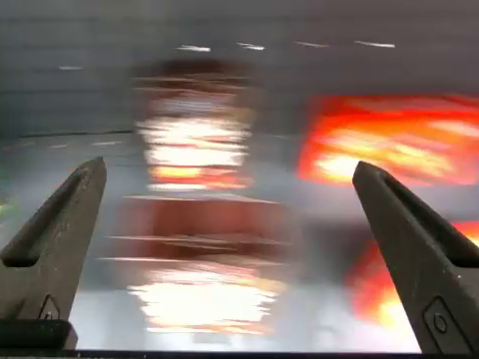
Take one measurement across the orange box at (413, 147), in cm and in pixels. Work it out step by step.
True size ~ 11.9 cm
Edge pixels: (413, 96), (413, 183)
Size in the image = 183 - 96 = 87 px
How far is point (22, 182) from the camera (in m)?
0.427
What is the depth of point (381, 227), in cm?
10.2
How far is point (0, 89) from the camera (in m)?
0.340
